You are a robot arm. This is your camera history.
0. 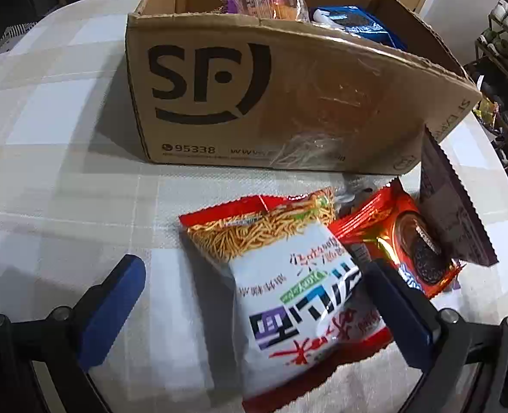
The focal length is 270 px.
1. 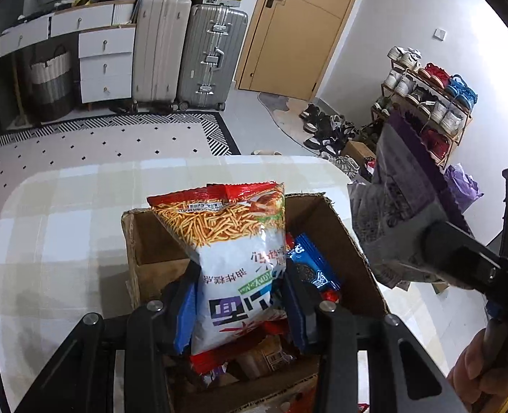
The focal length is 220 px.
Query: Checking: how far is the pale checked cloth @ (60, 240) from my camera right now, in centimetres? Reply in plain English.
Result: By my estimate, the pale checked cloth @ (60, 240) is 21.8cm from the camera.
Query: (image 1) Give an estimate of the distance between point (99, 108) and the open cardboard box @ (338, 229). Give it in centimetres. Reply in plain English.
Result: The direct distance between point (99, 108) and the open cardboard box @ (338, 229) works out to 184.1cm.
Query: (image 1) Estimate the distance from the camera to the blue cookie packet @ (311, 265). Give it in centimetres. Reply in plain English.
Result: The depth of the blue cookie packet @ (311, 265) is 18.4cm.
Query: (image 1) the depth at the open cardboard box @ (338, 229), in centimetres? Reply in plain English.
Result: The estimated depth of the open cardboard box @ (338, 229) from the camera is 19.6cm.
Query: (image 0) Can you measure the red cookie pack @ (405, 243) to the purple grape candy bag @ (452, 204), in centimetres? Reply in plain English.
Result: A string stretched from the red cookie pack @ (405, 243) to the purple grape candy bag @ (452, 204) would measure 4.1cm.
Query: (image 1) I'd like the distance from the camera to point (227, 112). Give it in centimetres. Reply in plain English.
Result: Point (227, 112) is at a depth of 171.9cm.
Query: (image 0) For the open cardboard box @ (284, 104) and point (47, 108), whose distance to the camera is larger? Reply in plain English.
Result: Comparing the open cardboard box @ (284, 104) with point (47, 108), the object at greater depth is point (47, 108).
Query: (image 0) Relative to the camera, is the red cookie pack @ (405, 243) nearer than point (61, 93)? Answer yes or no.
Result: Yes
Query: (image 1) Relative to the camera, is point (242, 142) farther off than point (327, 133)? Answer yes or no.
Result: No
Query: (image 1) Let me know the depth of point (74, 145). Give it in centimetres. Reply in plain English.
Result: Measured from the camera, point (74, 145) is 99.5cm away.
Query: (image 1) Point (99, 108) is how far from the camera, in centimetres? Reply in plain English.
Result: Point (99, 108) has a depth from the camera of 128.8cm.
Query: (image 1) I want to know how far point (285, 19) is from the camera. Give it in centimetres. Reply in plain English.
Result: The z-distance from the camera to point (285, 19) is 163.8cm.
